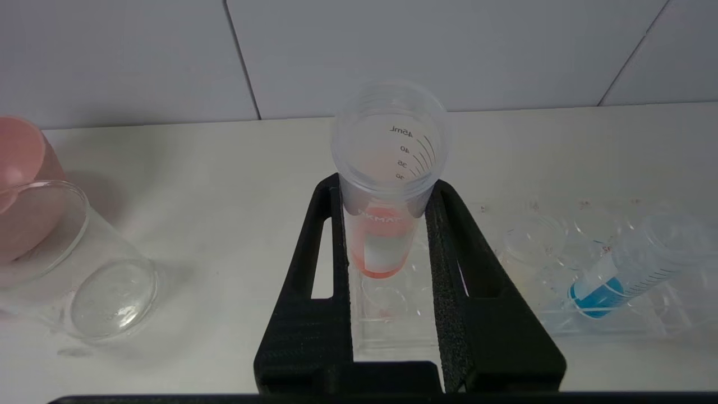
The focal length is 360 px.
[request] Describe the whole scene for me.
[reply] A black two-fingered gripper is holding a clear plastic tube with measurement marks over a white surface. A clear beaker and a pink object are on the left, and a clear rack with another tube in it is on the right. Light-coloured panels form the background.
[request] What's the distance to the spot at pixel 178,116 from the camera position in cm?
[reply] 41.5
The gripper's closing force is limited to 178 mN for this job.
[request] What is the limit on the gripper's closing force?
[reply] 178 mN
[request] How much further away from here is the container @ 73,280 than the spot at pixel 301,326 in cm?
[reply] 14.7
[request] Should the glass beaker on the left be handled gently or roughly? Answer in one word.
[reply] Gently
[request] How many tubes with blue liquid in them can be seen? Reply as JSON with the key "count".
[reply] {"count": 1}
